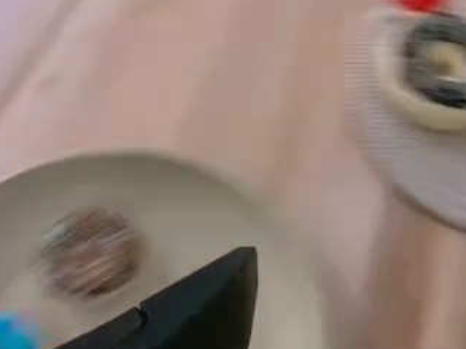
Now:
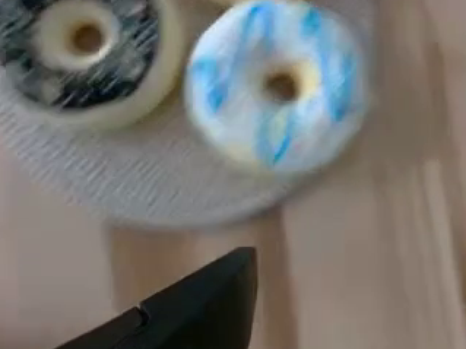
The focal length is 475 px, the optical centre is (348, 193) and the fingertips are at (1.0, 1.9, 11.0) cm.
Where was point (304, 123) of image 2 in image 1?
out of view
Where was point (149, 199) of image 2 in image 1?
[425, 182]
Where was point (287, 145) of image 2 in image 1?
out of view
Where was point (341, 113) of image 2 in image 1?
out of view
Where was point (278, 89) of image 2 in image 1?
out of view
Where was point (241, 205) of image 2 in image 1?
out of view
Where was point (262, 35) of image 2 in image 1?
out of view
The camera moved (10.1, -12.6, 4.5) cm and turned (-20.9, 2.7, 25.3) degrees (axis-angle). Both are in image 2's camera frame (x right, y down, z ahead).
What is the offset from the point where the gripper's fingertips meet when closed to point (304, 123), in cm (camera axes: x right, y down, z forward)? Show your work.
Same point in image 1: out of view, so can't triangulate
Depth ≈ 20.6 cm
Right of the camera = (x - centre x) · depth / focal length = (304 - 348) · 20.6 / 475 = -1.9 cm
Down from the camera = (y - centre y) · depth / focal length = (123 - 193) · 20.6 / 475 = -3.0 cm
Offset = (right, down, depth) - fingertips = (-1.9, -3.0, 20.6) - (1.0, 1.9, 11.0) = (-2.9, -4.9, 9.6) cm
Between the fingers? no
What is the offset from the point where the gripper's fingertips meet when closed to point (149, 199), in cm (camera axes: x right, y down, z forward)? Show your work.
Same point in image 1: (425, 182)
Lens distortion: small
With the camera's turn undone = (425, 182) rotated by (20.9, -2.7, -25.3) degrees = (355, -25)
Parallax in y = -25 - 199 = -224 px
Pixels from centre = -25 - 193 = -218 px
Depth = (focal length · move down - pixels from centre · move ahead) / parallax = (475 · (-12.6) - (-218) · 4.5) / (-224) = (-5985 - (-981)) / (-224) = -5004 / (-224) = 22.3 cm
Right of the camera = (x - centre x) · depth / focal length = (149 - 348) · 22.3 / 475 = -9.3 cm
Down from the camera = (y - centre y) · depth / focal length = (199 - 193) · 22.3 / 475 = 0.3 cm
Offset = (right, down, depth) - fingertips = (-9.3, 0.3, 22.3) - (1.0, 1.9, 11.0) = (-10.3, -1.6, 11.3) cm
Between the fingers? no
